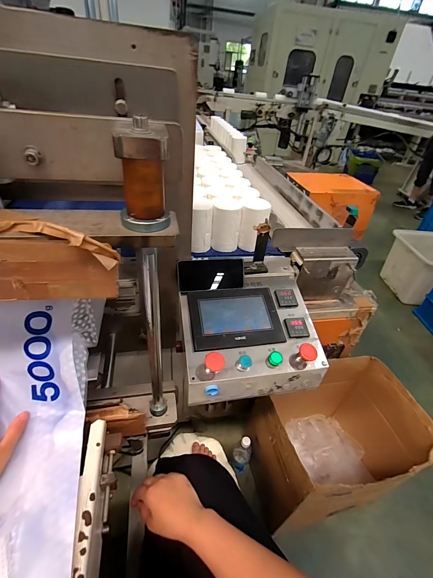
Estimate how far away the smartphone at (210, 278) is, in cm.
66.9
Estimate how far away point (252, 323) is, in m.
0.618
